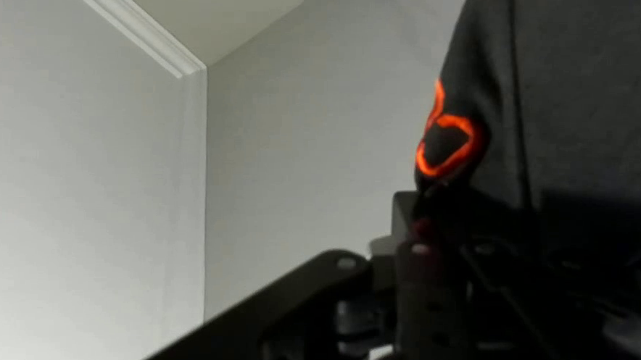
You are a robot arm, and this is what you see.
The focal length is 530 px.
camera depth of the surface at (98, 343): 86.3 centimetres
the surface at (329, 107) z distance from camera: 112.5 centimetres
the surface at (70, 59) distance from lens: 110.6 centimetres
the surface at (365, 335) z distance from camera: 12.5 centimetres
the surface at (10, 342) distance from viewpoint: 75.7 centimetres
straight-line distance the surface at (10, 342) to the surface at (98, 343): 13.7 centimetres
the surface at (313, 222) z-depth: 99.1 centimetres
